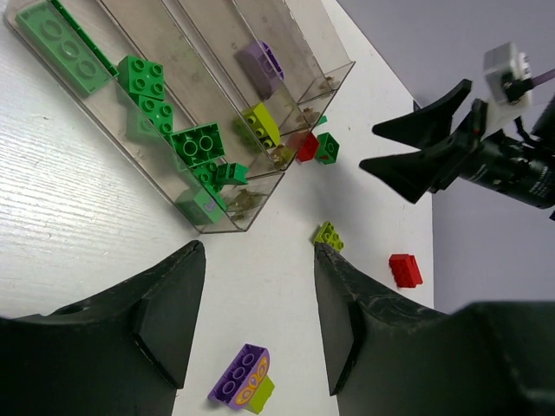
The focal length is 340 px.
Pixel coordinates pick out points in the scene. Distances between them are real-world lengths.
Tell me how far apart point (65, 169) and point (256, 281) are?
0.217m

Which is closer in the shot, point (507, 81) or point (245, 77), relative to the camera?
point (507, 81)

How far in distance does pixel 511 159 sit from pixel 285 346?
0.321m

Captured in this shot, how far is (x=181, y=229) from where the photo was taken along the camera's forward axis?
1.048 feet

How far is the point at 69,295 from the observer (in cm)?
24.6

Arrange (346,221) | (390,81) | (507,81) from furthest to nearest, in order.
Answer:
(390,81)
(346,221)
(507,81)

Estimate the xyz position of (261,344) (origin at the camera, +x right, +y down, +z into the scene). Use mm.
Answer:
(-11, 148, 377)

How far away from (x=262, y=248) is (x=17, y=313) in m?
0.233

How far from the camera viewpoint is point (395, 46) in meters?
0.671

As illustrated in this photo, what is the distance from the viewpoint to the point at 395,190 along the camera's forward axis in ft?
1.329

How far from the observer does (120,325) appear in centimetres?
6.7

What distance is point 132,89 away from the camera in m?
0.277

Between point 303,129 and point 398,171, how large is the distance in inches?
4.70

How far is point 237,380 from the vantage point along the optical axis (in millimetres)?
324

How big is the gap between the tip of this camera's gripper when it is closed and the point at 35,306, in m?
0.183

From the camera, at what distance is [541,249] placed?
707 millimetres

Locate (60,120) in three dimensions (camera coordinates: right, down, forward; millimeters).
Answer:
(-159, -68, 254)

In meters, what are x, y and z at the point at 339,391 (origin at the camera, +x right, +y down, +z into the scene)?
(0.019, 0.050, 0.094)

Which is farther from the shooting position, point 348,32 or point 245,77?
point 348,32

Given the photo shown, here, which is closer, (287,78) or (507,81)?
(507,81)

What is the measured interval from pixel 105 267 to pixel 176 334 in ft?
0.626

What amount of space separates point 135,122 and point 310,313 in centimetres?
31.6

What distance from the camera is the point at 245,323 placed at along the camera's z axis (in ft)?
1.193

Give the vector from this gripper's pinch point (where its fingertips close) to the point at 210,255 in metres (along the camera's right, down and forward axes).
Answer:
(-0.055, 0.027, 0.190)

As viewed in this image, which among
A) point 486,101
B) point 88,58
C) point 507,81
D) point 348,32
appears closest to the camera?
point 88,58

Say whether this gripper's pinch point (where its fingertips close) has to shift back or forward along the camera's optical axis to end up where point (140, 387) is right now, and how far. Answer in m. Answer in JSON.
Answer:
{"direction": "back", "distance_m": 0.072}

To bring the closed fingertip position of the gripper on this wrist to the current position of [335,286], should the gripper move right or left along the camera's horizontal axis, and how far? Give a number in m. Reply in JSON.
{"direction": "right", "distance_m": 0.024}
